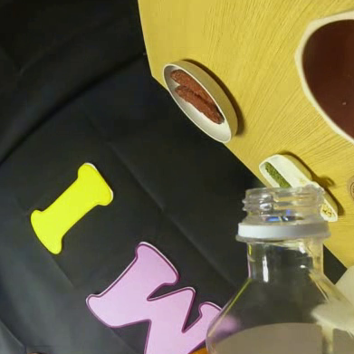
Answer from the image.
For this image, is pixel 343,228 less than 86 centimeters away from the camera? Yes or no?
yes

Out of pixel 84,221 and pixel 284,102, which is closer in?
Pixel 284,102 is closest.

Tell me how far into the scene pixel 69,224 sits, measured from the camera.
85.6 centimeters from the camera.

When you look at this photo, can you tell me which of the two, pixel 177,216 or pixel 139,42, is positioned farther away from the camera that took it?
It's pixel 139,42.

